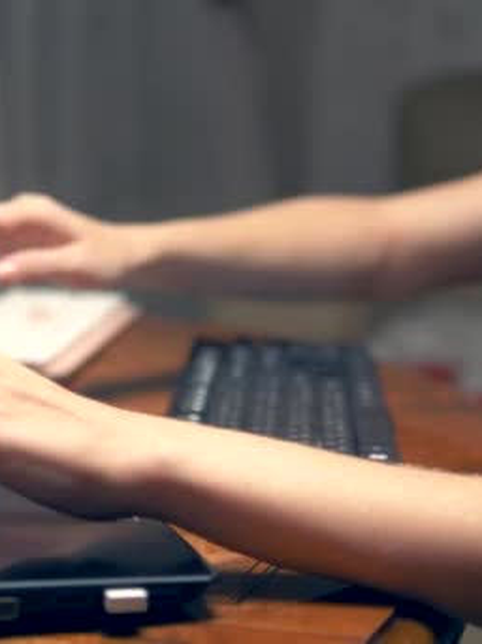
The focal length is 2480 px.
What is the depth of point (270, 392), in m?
1.293
